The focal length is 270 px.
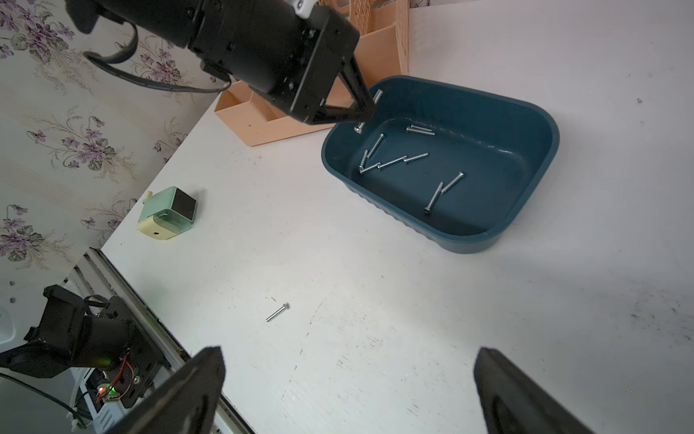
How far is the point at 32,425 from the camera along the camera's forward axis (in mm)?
424

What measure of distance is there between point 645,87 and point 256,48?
0.420m

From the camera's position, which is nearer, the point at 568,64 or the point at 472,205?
the point at 472,205

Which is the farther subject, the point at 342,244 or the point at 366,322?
the point at 342,244

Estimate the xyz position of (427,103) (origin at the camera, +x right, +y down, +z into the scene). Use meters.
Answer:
(0.109, -0.145, 0.363)

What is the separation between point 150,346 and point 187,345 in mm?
62

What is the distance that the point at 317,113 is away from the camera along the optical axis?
0.193m

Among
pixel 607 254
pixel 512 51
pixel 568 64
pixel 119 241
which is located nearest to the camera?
pixel 607 254

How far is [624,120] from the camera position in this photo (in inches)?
11.68

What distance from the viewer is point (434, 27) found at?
0.487m

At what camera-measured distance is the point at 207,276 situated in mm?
425

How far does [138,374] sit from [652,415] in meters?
0.551

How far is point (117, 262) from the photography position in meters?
0.535

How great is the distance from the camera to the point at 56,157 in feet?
1.739

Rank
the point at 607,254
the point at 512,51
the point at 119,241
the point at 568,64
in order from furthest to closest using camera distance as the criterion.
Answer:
1. the point at 119,241
2. the point at 512,51
3. the point at 568,64
4. the point at 607,254

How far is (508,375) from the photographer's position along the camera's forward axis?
0.263 ft

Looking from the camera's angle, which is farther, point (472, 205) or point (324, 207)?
point (324, 207)

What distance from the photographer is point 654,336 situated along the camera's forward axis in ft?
0.718

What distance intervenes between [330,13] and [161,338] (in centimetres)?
46.2

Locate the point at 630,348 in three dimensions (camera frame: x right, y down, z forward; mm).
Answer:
(228, 99, 221)

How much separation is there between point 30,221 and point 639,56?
1.025 m

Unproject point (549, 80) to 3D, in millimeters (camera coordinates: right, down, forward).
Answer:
(266, -167, 352)

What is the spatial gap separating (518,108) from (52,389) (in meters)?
0.786
